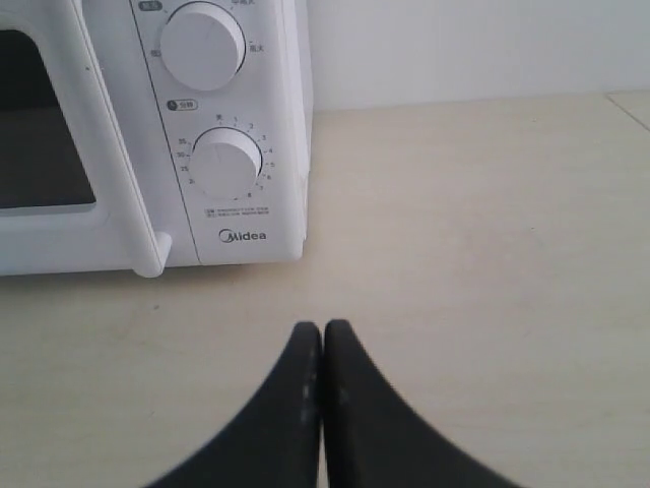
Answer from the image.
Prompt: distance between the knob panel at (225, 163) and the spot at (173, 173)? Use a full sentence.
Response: The direct distance between the knob panel at (225, 163) and the spot at (173, 173) works out to 1.8 inches.

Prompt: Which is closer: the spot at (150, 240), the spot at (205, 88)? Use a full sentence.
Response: When the spot at (150, 240) and the spot at (205, 88) are compared by distance to the camera, the closer is the spot at (205, 88).

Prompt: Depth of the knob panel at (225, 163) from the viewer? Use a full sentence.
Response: From where the picture was taken, the knob panel at (225, 163) is about 12.6 inches away.

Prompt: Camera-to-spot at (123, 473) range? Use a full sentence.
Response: The spot at (123, 473) appears at a camera distance of 10.8 inches.

